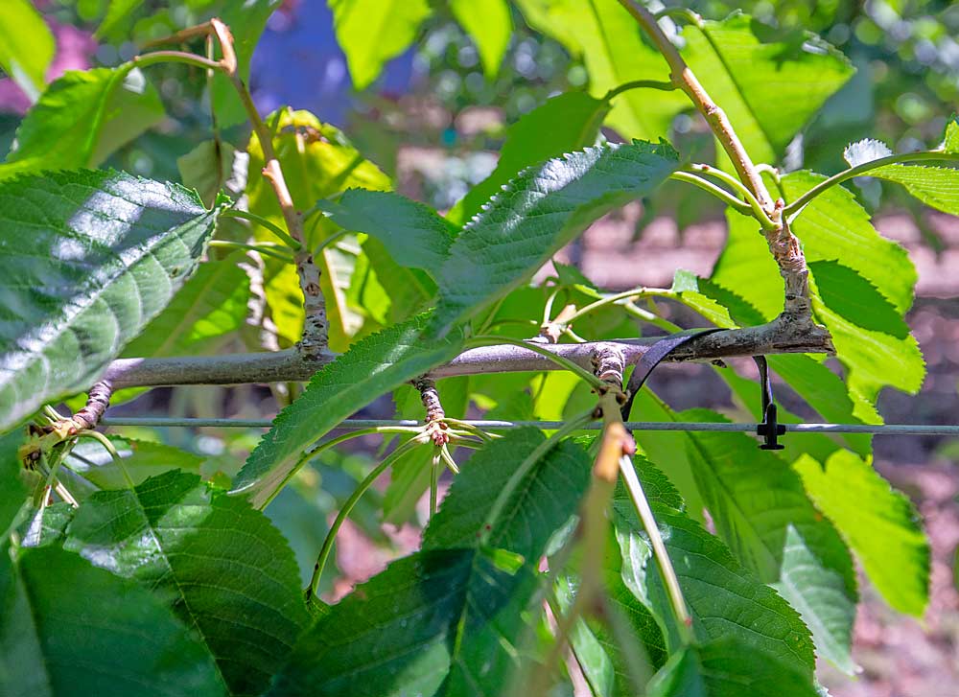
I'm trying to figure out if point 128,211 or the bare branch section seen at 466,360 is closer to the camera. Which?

point 128,211

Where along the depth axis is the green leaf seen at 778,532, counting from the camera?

52.9 centimetres

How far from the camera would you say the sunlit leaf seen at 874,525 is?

55.7 centimetres

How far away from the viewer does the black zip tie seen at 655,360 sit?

43.6 centimetres

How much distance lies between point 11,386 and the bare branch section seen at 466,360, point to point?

18.0 centimetres

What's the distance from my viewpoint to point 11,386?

33.8 centimetres

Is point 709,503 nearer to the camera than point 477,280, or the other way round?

point 477,280

